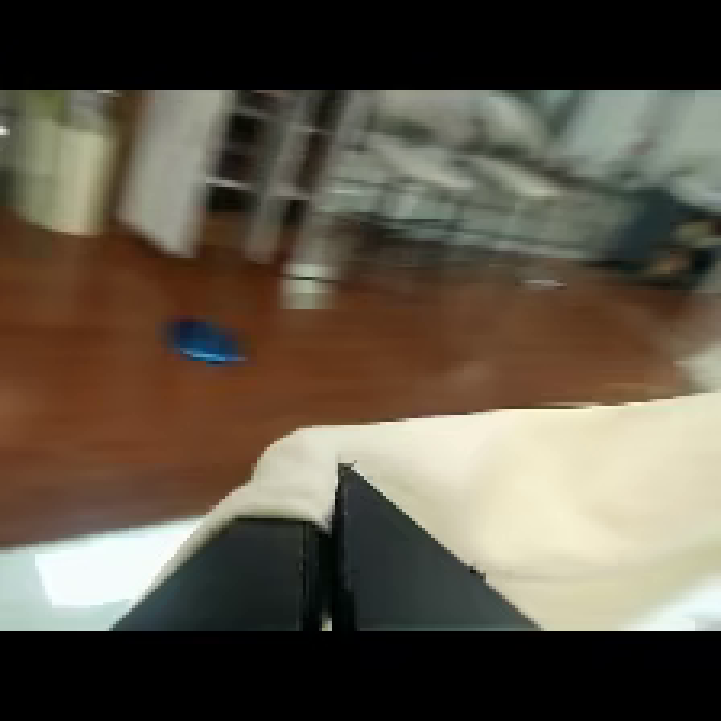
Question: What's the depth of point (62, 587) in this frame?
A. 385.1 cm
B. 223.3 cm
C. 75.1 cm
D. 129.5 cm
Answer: C

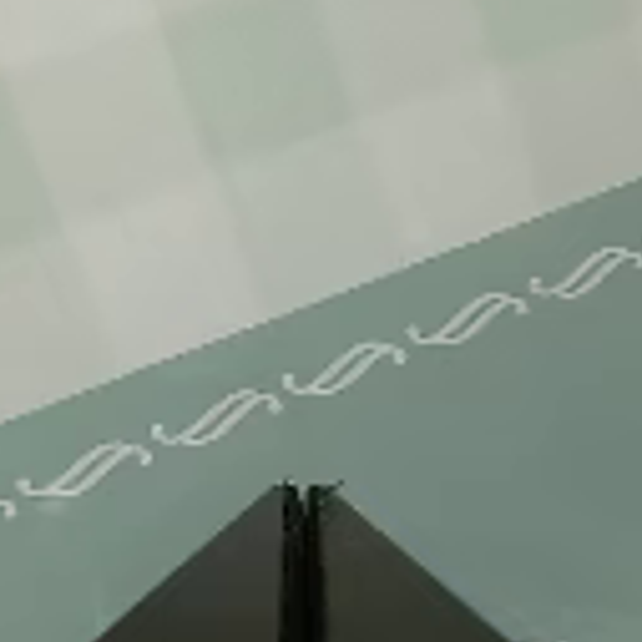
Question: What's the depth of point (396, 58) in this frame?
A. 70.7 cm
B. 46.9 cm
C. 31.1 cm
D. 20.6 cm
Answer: C

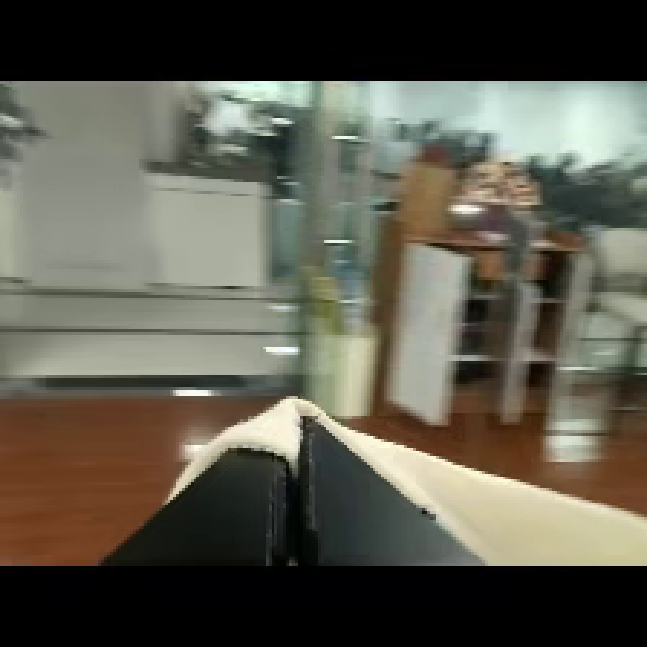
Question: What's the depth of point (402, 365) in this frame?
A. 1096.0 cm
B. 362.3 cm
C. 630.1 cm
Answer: B

